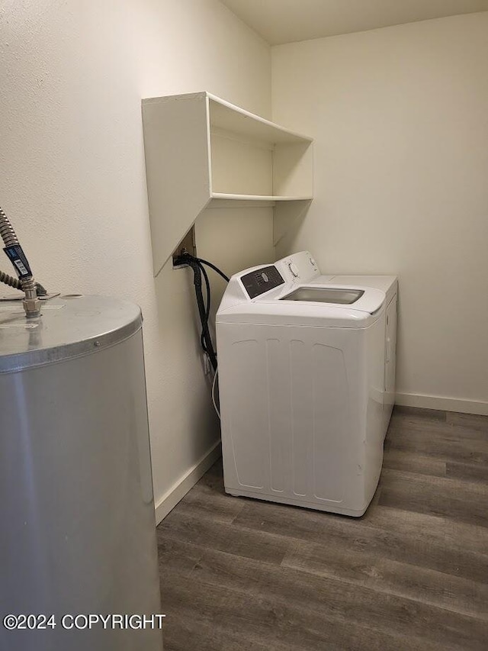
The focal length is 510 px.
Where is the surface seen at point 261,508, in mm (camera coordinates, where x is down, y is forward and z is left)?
(816, 2275, -76)

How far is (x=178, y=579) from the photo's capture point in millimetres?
1845

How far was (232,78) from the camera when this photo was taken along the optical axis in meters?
2.67

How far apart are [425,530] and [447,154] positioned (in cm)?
204

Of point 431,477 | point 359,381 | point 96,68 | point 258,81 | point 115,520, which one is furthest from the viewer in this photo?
point 258,81

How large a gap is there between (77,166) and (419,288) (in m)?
2.22

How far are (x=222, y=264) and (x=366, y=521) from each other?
1406 mm

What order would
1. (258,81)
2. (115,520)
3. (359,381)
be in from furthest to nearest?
(258,81) > (359,381) > (115,520)

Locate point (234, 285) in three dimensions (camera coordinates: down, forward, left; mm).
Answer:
(-182, 2295, 43)

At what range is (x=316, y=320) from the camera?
6.72 feet

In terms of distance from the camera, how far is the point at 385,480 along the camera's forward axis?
8.01 ft

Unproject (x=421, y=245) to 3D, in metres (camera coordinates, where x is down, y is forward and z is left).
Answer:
(-0.48, 3.07, -1.07)

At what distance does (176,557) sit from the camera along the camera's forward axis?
196 centimetres

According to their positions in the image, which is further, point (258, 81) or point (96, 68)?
point (258, 81)

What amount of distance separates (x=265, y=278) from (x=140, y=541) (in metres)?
1.62

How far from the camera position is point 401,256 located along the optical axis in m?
3.12

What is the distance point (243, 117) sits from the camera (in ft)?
7.34

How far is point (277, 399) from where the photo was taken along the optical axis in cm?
220

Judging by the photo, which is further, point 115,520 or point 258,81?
point 258,81

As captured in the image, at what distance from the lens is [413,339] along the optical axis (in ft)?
10.5

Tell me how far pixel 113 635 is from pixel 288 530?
48.3 inches

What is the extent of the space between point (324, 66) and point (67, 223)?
2194 millimetres

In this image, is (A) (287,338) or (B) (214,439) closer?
(A) (287,338)
